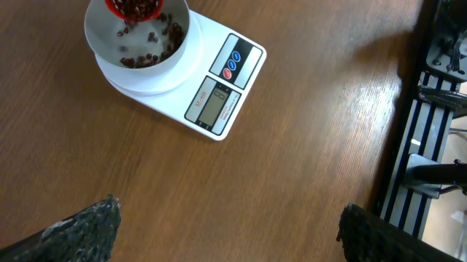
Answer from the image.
Q: How far should I advance the hand so its fingertips are level with the red plastic scoop, in cm?
A: 20.1
Q: Going by the picture from the wrist, should the gripper shift up or shift down to point at the red plastic scoop?
A: up
Q: how far ahead of the gripper tips is the scale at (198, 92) along its axis
Report lengths in cm.
A: 24.3
Q: Relative to where the hand is now, is the scale left or right?
A: left
Q: so is the red plastic scoop left of the tool tip or what
Answer yes or no.
A: yes
Q: How far from the tips of my gripper is the bowl at (112, 46), in cm?
A: 29.6
